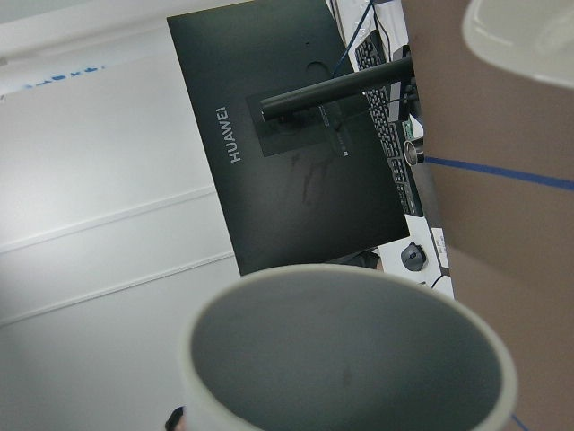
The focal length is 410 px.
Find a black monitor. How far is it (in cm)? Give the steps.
Pixel: (303, 181)
Endpoints: (206, 151), (366, 105)
Span in pixels = √((366 - 206)² + (151 - 105)²) = 166 px
True span ≈ 31.1 cm
Distance = focal length · true span / span in pixels = 410 · 31.1 / 166 = 76.8 cm
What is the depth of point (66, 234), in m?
2.44
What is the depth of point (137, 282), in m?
2.56
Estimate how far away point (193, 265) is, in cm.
260.0
